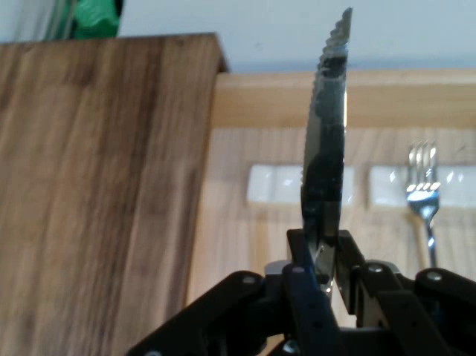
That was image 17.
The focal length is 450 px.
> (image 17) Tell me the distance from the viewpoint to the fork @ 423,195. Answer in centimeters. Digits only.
42
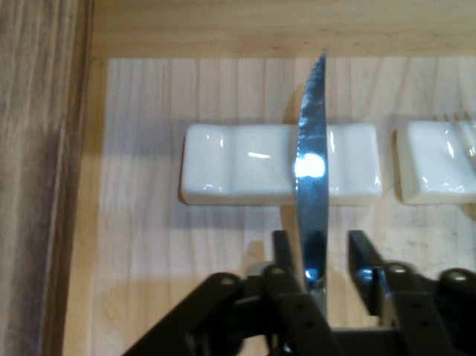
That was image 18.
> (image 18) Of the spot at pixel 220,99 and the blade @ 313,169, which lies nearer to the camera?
blade @ 313,169
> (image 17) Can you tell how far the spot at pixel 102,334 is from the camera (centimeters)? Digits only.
35
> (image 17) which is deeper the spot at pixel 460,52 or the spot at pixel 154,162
spot at pixel 460,52
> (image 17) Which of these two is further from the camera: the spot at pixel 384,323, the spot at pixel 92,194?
spot at pixel 92,194
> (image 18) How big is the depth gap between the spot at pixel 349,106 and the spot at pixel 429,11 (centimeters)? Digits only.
4
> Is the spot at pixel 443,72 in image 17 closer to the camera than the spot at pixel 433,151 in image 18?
No
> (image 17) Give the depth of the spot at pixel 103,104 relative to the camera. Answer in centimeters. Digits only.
42
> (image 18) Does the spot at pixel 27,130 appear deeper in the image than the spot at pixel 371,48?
No
